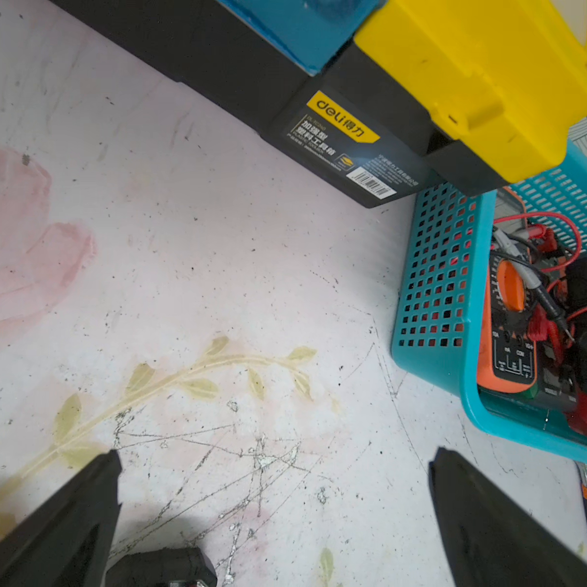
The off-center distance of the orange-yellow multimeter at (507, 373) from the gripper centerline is 0.179 m to the right.
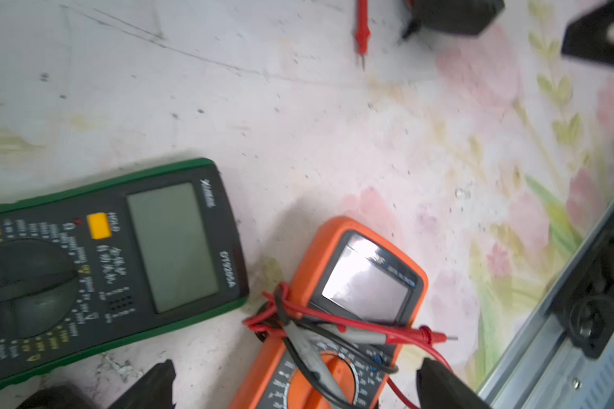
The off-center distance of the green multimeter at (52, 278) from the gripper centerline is 0.118 m to the left.
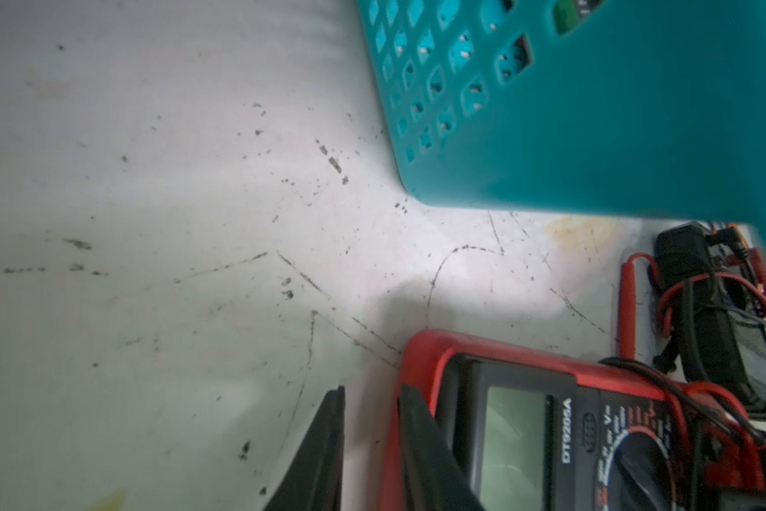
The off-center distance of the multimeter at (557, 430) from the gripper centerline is 0.067 m to the right.
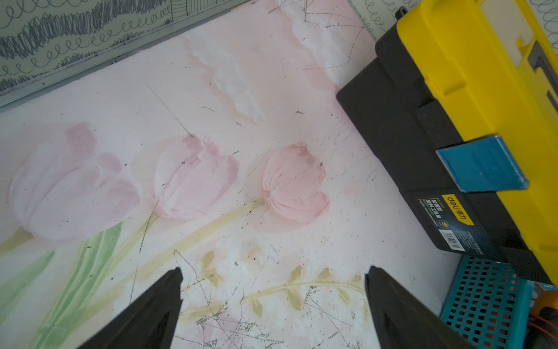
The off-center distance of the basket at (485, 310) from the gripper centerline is 0.309 m to the right.
